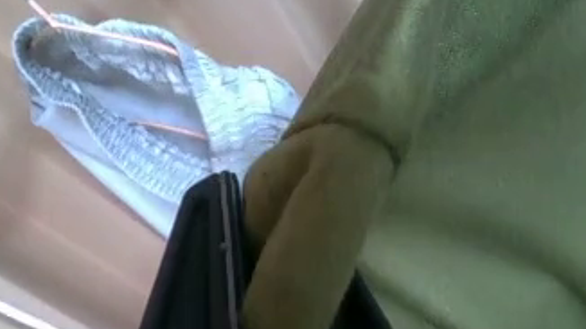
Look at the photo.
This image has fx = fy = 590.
Q: which one closer to camera, the point at (186, 8) or the point at (2, 78)?
A: The point at (2, 78).
Q: which one closer to camera, the point at (88, 186) or the point at (137, 284)?
A: The point at (88, 186).
Q: distance camera the point at (137, 236)
In cm, please.
A: 87.1 cm.
Q: Kindly provide the distance between the point at (186, 8) and the point at (137, 284). In cm, please.
A: 42.8 cm.
Q: Has the point at (119, 232) got more than 60 cm of space between it and the camera?
A: Yes.
Q: Need depth of the point at (112, 302) from the camera. In cm, please.
A: 86.9 cm.
